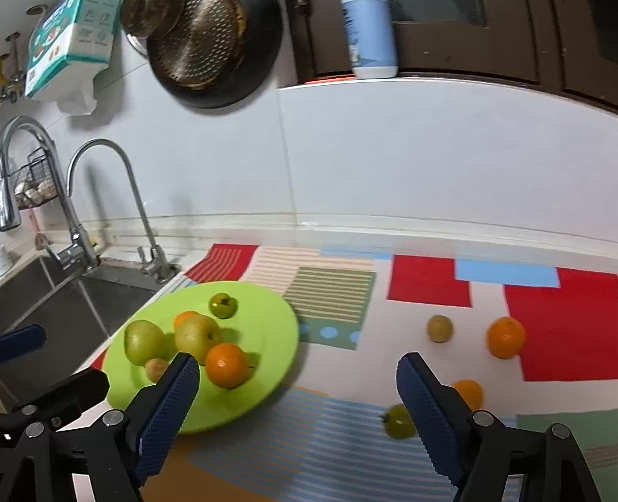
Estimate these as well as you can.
From where this photo was taken, how far away is the spot at pixel (166,261)? A rough figure will do. Tell me briefly.
Roughly 48 cm from the viewpoint.
At what distance from the camera does the spot at pixel (276,45) appear? A rough figure will do. Tell me briefly.
It's roughly 33 cm from the lens.
Compute the depth difference, the spot at pixel (125,252) minus the spot at pixel (309,316). A rough figure will do. Tell me briefly.
Looks like 25 cm.
dist the spot at pixel (166,261) to the spot at pixel (125,252)? A rough figure will do. Tell me briefly.
I'd say 20 cm.
Tell me if the spot at pixel (253,112) is farther away than the spot at pixel (518,211).
yep
